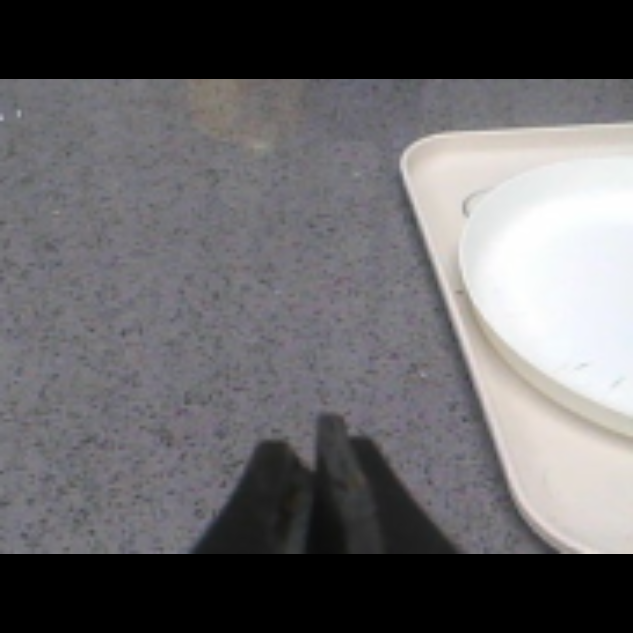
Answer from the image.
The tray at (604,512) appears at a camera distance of 31.6 cm.
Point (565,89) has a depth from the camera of 55.1 cm.
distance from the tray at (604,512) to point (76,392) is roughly 20.1 cm
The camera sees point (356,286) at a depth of 40.6 cm.
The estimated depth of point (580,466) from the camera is 33.0 cm.
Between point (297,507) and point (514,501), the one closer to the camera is point (297,507).
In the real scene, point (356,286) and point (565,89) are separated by 23.4 cm, point to point.
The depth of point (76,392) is 35.4 cm.
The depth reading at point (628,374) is 36.3 cm.
